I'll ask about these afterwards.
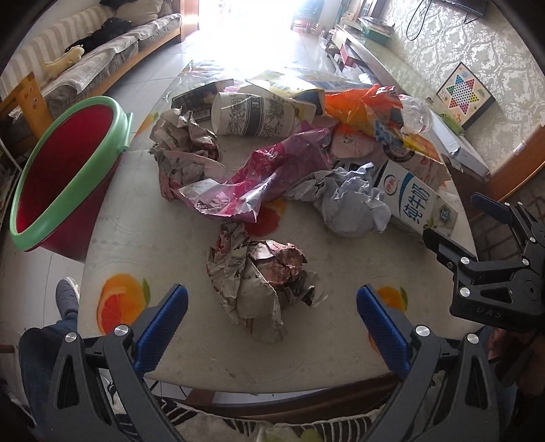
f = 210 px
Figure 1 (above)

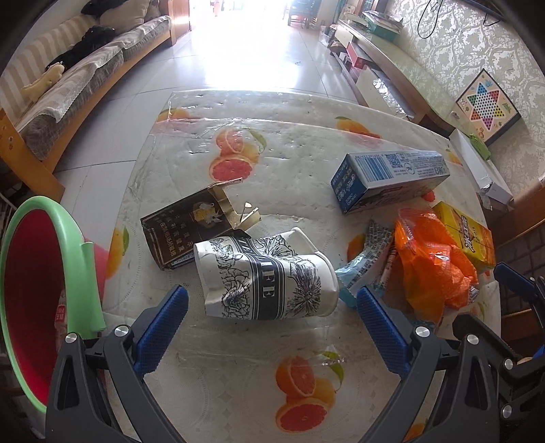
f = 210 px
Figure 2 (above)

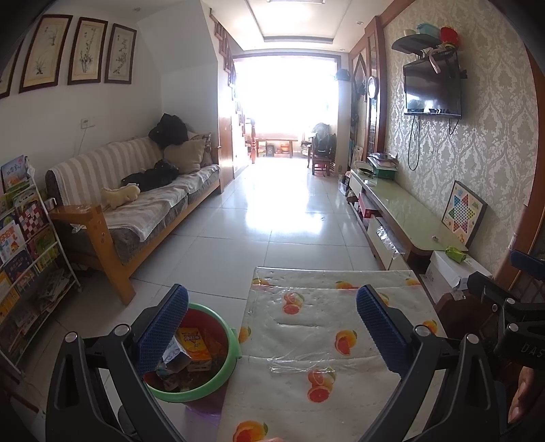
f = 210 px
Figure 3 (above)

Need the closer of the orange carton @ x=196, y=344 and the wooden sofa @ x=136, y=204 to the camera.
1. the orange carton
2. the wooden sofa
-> 1. the orange carton
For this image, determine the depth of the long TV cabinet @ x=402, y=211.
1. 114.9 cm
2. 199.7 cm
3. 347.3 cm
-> 1. 114.9 cm
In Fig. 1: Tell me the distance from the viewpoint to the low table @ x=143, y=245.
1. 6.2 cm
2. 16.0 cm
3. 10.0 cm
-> 2. 16.0 cm
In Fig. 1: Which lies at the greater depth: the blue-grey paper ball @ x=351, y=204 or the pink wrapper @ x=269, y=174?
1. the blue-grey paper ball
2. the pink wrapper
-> 2. the pink wrapper
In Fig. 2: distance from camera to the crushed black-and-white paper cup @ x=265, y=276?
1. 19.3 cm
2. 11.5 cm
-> 2. 11.5 cm
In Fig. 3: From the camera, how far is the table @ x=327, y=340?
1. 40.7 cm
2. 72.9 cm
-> 1. 40.7 cm
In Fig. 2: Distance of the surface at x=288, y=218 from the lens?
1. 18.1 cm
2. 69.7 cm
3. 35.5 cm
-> 1. 18.1 cm
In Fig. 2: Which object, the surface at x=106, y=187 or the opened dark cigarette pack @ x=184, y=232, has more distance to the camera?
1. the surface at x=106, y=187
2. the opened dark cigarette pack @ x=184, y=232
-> 1. the surface at x=106, y=187
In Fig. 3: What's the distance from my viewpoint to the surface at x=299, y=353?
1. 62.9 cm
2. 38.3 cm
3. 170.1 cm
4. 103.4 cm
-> 2. 38.3 cm
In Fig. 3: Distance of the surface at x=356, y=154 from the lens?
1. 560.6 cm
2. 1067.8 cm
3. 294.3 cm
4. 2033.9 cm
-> 3. 294.3 cm
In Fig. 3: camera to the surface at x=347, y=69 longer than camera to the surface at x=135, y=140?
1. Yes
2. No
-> 1. Yes
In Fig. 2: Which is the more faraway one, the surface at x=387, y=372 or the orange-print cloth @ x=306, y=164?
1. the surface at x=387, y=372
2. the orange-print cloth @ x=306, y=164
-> 2. the orange-print cloth @ x=306, y=164
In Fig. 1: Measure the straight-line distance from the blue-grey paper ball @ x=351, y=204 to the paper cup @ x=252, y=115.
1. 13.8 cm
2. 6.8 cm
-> 1. 13.8 cm
